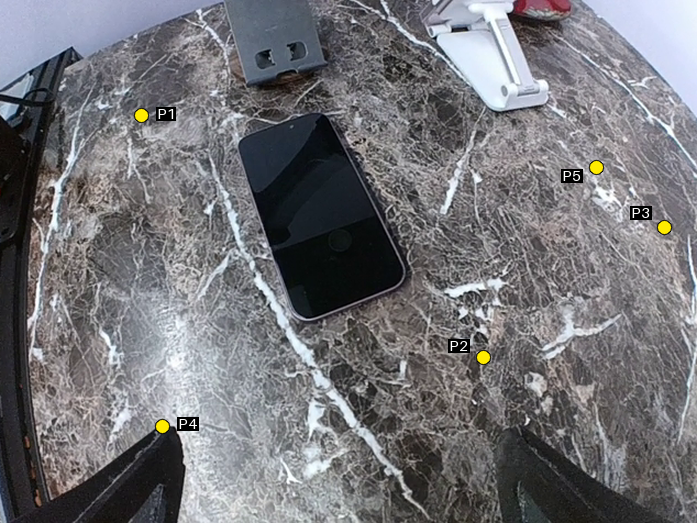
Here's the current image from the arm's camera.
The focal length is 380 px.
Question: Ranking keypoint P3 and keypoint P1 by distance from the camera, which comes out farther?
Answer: keypoint P1

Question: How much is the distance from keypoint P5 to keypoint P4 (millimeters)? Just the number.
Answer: 367

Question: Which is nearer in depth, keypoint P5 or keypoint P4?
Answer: keypoint P4

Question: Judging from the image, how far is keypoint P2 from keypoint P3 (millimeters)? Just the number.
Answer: 203

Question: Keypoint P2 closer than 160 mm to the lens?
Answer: nope

